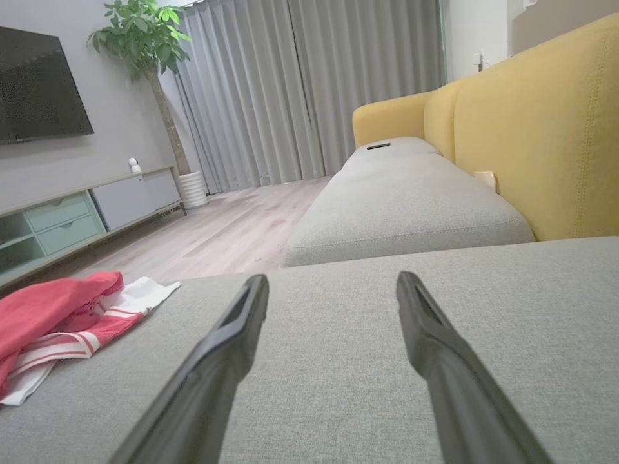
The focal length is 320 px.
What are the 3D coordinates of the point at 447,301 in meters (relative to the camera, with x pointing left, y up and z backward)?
(-0.146, -0.073, -0.323)

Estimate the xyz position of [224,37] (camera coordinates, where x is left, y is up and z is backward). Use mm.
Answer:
(963, 2215, -3825)

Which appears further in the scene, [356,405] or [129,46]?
[129,46]

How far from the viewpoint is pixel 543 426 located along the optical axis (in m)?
0.18

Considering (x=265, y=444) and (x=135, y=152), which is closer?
(x=265, y=444)

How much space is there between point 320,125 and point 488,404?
4.07m

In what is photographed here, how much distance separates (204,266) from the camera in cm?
179.5

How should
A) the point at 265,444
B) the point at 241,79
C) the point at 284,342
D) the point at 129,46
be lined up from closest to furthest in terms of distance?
1. the point at 265,444
2. the point at 284,342
3. the point at 129,46
4. the point at 241,79

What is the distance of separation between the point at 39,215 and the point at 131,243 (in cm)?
72.6

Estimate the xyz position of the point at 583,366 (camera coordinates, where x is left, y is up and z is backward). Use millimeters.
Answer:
(-205, -100, -214)

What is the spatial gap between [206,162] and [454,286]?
14.527ft

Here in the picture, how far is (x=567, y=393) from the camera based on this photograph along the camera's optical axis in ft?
0.65

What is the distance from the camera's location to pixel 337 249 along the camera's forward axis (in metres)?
0.71

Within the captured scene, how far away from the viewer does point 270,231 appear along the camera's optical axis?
2187 millimetres

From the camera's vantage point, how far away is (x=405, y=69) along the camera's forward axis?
351.6cm

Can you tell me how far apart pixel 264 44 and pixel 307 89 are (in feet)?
2.20

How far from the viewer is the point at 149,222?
339.6 centimetres

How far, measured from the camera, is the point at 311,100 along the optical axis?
151.05 inches

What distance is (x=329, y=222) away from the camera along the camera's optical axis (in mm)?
785

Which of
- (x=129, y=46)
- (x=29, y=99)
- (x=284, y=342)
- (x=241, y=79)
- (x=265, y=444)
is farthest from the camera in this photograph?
(x=241, y=79)

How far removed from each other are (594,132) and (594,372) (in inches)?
18.57

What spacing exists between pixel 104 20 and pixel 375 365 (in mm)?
4077
